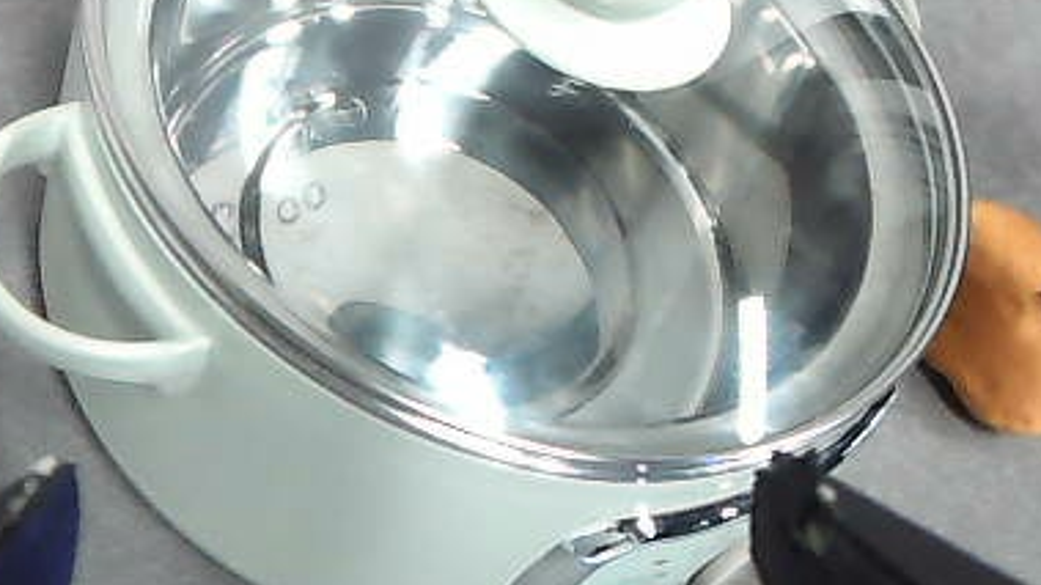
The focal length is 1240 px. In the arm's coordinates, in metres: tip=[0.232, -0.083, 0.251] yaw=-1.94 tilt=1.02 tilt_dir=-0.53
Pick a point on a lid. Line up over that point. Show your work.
Lid: pixel (347, 135)
Spot straight below the gripper: below the image
Offset right in the image ≈ 0.027 m
Offset up in the image ≈ 0.237 m
Image right, in the arm's axes = (cos(yaw), sin(yaw)) = (cos(-1.94), sin(-1.94)) = (-0.361, -0.933)
Image up, in the arm's axes = (-sin(yaw), cos(yaw)) = (0.933, -0.361)
Move = offset right · image right + offset up · image up = 0.027 · (-0.361, -0.933) + 0.237 · (0.933, -0.361) = (0.211, -0.111) m
New position = tip + move = (0.232, -0.083) + (0.211, -0.111) = (0.443, -0.194) m
Distance to move = √(0.211² + (-0.111)²) = 0.238 m
Lined up to begin with (within 0.02 m)? 0.238 ≥ 0.02, so no
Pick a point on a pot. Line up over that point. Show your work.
Pot: pixel (234, 438)
Spot straight below the gripper: below the image
Offset right in the image ≈ -0.007 m
Offset up in the image ≈ 0.083 m
Image right, in the arm's axes = (cos(yaw), sin(yaw)) = (cos(-1.94), sin(-1.94)) = (-0.361, -0.933)
Image up, in the arm's axes = (-sin(yaw), cos(yaw)) = (0.933, -0.361)
Move = offset right · image right + offset up · image up = -0.007 · (-0.361, -0.933) + 0.083 · (0.933, -0.361) = (0.080, -0.023) m
New position = tip + move = (0.232, -0.083) + (0.080, -0.023) = (0.312, -0.106) m
Distance to move = √(0.080² + (-0.023)²) = 0.083 m
Lined up to begin with (within 0.02 m)? 0.083 ≥ 0.02, so no
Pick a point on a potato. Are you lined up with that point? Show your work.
Potato: pixel (1020, 328)
Spot straight below the gripper: below the image
Offset right in the image ≈ 0.273 m
Offset up in the image ≈ 0.187 m
Image right, in the arm's axes = (cos(yaw), sin(yaw)) = (cos(-1.94), sin(-1.94)) = (-0.361, -0.933)
Image up, in the arm's axes = (-sin(yaw), cos(yaw)) = (0.933, -0.361)
Move = offset right · image right + offset up · image up = 0.273 · (-0.361, -0.933) + 0.187 · (0.933, -0.361) = (0.076, -0.322) m
New position = tip + move = (0.232, -0.083) + (0.076, -0.322) = (0.308, -0.405) m
Distance to move = √(0.076² + (-0.322)²) = 0.331 m
Lined up (within 0.02 m)? 0.331 ≥ 0.02, so no
